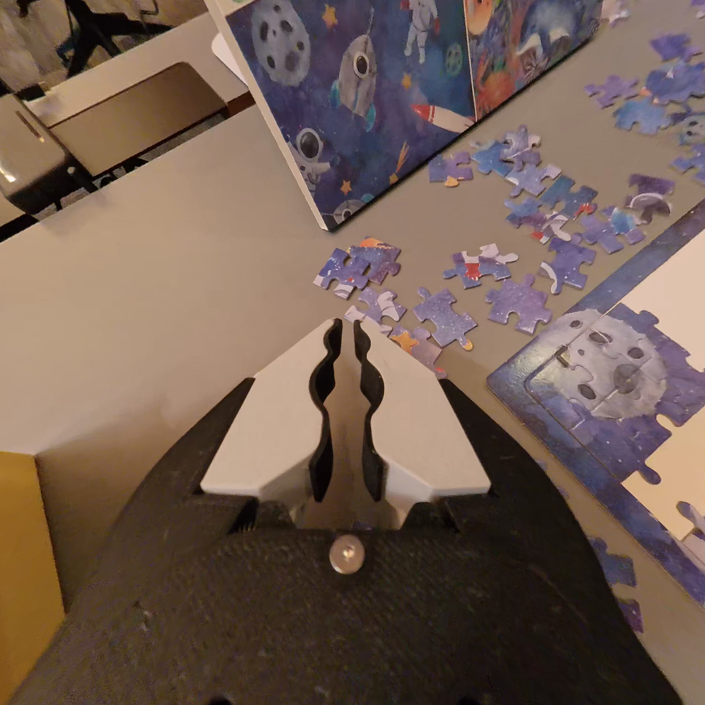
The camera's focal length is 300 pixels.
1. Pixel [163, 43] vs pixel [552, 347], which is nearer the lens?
pixel [552, 347]
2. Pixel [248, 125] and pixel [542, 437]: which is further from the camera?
pixel [248, 125]
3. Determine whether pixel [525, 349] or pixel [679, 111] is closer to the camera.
pixel [525, 349]
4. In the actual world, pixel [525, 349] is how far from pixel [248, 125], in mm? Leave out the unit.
292
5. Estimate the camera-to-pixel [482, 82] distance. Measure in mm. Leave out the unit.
221
